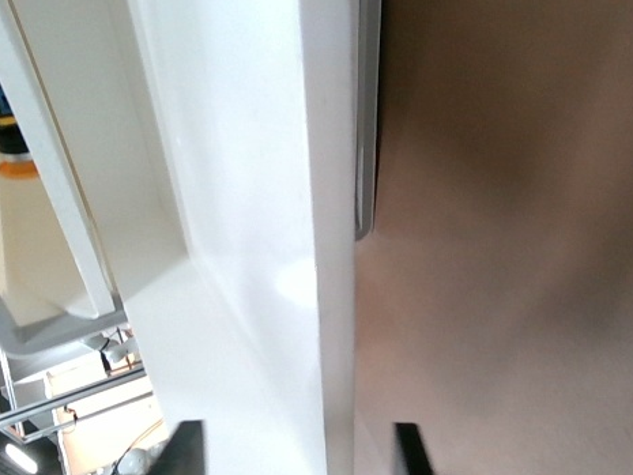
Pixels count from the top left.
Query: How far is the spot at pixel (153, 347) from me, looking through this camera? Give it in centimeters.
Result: 33.1
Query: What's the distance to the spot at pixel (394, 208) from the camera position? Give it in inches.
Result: 16.2
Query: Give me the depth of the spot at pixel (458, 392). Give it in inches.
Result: 15.5
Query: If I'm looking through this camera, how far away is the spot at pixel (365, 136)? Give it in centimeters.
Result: 39.7
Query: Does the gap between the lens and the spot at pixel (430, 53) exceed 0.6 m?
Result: no
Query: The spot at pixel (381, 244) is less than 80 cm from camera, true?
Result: yes
